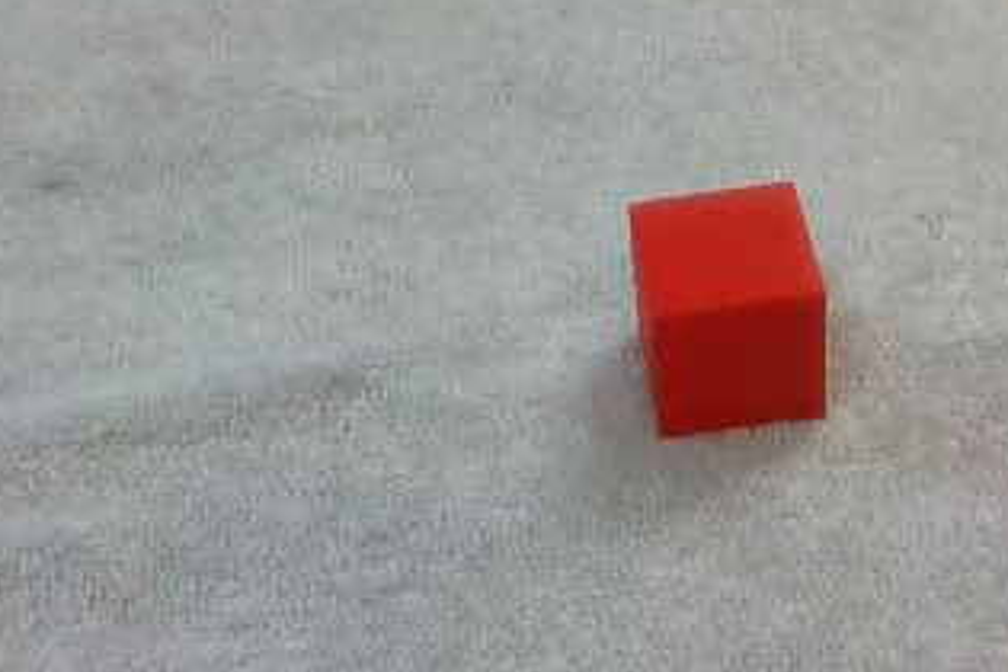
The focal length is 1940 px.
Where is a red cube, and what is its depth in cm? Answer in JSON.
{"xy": [728, 273], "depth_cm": 43.2}
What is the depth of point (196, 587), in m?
0.43
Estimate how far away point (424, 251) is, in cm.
50.7
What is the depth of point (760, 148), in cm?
52.4
